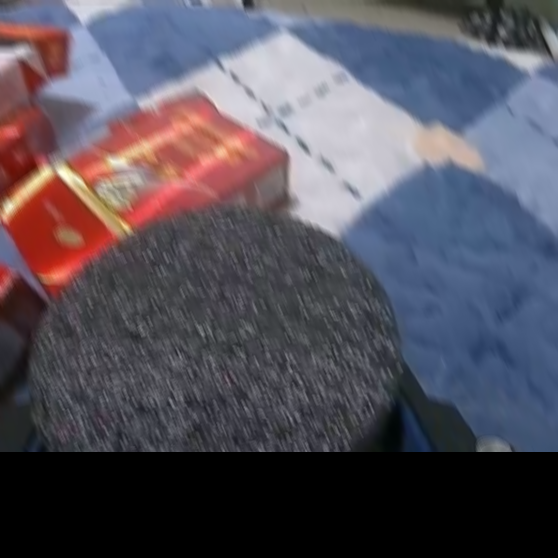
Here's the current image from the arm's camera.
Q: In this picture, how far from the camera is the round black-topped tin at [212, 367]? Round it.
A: 0.08 metres
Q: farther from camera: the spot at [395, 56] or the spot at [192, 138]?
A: the spot at [395, 56]
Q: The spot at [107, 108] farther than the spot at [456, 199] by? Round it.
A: 0.05 metres
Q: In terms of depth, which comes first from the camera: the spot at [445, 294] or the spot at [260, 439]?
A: the spot at [260, 439]
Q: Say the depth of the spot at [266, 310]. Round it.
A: 0.09 metres
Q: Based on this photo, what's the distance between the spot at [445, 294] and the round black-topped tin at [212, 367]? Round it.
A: 0.08 metres
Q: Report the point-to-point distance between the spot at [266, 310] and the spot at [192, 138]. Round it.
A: 0.09 metres
